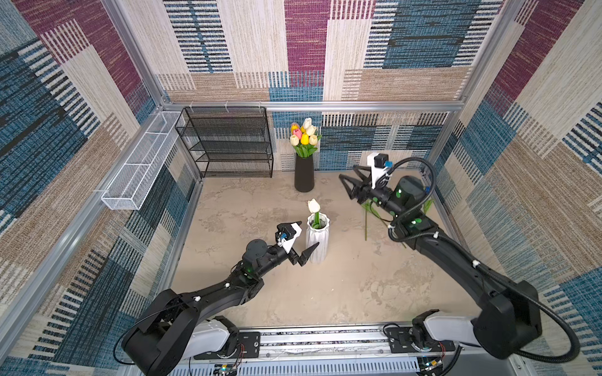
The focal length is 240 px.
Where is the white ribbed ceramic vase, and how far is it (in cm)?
(320, 236), 77.0 cm
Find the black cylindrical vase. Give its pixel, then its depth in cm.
(304, 168), 108.0 cm
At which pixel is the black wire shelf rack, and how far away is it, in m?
(245, 149), 1.172 m
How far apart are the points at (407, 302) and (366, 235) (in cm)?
28.7
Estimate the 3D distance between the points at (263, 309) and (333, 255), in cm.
32.5
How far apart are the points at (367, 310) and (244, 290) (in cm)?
45.0
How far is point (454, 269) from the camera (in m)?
0.499
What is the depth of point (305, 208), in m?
1.096
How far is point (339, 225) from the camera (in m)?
1.046
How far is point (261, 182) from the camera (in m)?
1.194
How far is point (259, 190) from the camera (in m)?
1.172
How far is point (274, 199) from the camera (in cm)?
113.5
